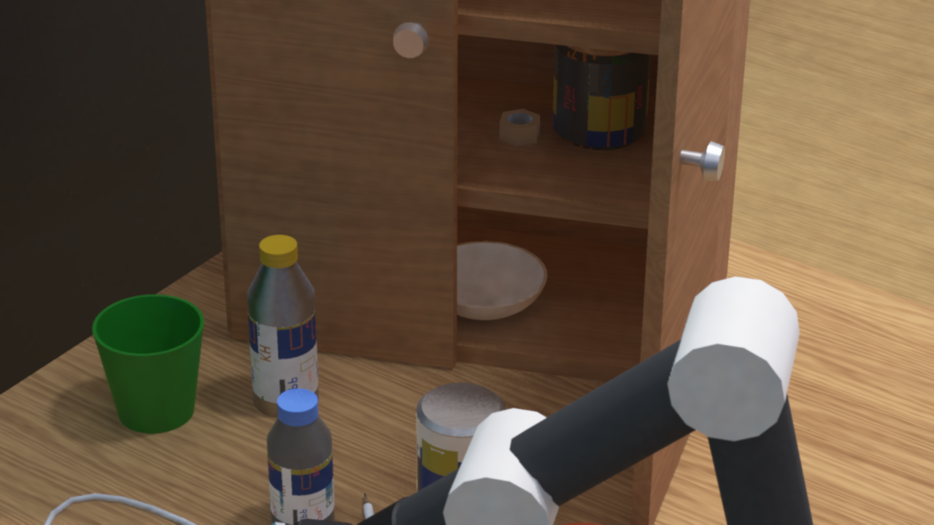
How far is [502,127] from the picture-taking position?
5.746 ft

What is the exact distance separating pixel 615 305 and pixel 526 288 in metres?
0.080

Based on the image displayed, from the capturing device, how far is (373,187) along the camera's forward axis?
1.691 metres

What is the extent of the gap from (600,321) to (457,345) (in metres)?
0.130

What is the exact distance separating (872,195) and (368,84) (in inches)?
91.02

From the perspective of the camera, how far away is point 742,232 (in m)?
3.687

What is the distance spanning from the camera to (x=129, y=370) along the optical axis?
1.647m

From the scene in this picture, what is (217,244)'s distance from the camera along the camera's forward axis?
2230 millimetres

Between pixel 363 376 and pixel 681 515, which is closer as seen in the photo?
pixel 681 515

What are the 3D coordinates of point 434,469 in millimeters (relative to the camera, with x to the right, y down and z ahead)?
(-24, 152, 1518)

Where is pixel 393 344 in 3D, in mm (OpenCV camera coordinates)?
(-63, 70, 1769)

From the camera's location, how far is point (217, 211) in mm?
2211

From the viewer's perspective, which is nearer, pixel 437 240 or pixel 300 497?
pixel 300 497

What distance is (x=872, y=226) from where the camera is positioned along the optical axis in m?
3.707

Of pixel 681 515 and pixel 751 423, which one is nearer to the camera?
pixel 751 423

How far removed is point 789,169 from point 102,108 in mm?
2106

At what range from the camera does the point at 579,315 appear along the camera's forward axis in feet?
5.948
